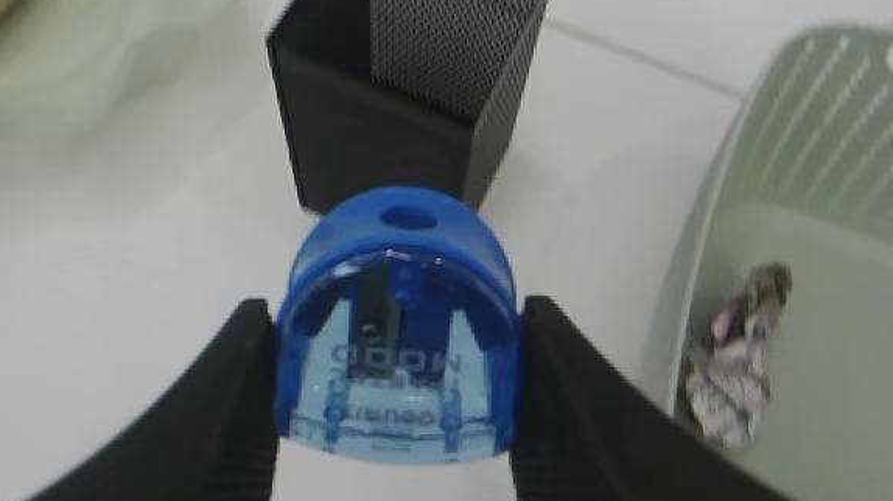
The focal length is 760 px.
Could you tell me the width of the pencil sharpener at (399,333)? A rough figure will do. Spell it out. -> three centimetres
How far does the pencil sharpener at (399,333) lie from the point of view of this shot? A rough figure will do. Spell it out. -> eleven centimetres
